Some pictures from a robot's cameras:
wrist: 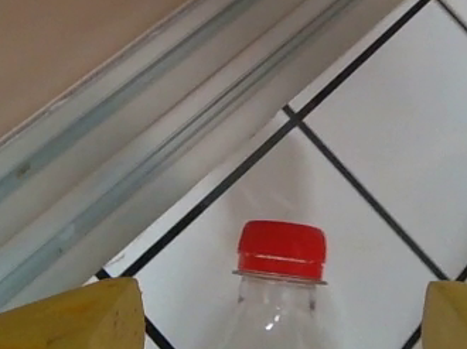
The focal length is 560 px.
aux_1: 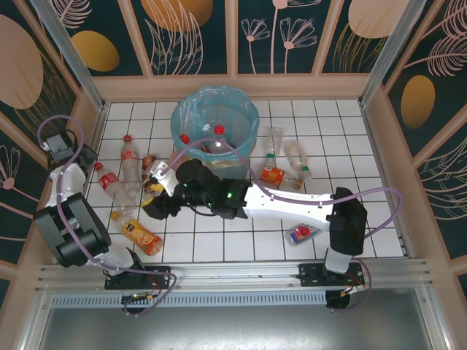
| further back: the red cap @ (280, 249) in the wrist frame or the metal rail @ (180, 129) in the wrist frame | The metal rail. |
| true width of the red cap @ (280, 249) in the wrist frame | 19 millimeters. |
